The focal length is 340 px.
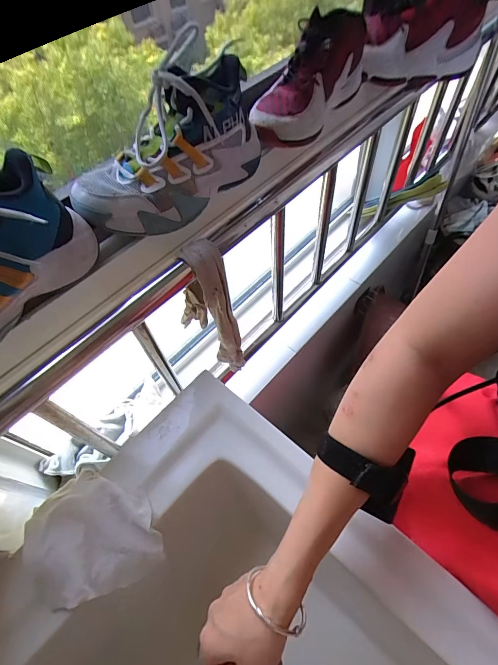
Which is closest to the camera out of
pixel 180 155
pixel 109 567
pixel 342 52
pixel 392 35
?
pixel 109 567

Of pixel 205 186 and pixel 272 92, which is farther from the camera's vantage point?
pixel 272 92

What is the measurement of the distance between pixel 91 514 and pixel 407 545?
0.319 meters

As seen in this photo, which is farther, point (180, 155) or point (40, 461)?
point (40, 461)

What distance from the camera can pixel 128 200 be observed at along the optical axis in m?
0.377

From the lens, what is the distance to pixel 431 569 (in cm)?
31.9

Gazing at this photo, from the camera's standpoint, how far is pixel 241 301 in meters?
0.825

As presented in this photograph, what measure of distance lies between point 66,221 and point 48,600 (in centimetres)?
37.4

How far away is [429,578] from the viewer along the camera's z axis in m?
0.316

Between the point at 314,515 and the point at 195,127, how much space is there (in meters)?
0.409

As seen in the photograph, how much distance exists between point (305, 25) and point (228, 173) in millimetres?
240

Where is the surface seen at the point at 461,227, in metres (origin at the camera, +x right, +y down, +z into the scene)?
(0.653, -0.323, 1.061)

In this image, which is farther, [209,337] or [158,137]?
[209,337]

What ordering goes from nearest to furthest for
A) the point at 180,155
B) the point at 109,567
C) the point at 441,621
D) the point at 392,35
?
the point at 441,621 → the point at 109,567 → the point at 180,155 → the point at 392,35

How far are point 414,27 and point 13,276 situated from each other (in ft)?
2.214

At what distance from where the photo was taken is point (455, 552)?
12.84 inches

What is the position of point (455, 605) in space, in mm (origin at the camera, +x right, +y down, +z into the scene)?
(186, 247, 304)

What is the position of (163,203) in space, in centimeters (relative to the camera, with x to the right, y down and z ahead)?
(-9.7, -14.7, 39.4)

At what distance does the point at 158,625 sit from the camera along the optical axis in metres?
0.454

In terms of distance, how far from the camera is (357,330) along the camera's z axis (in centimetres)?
124.2

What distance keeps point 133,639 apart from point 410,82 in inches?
36.89

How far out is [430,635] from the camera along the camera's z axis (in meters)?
0.298

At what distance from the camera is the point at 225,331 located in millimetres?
521
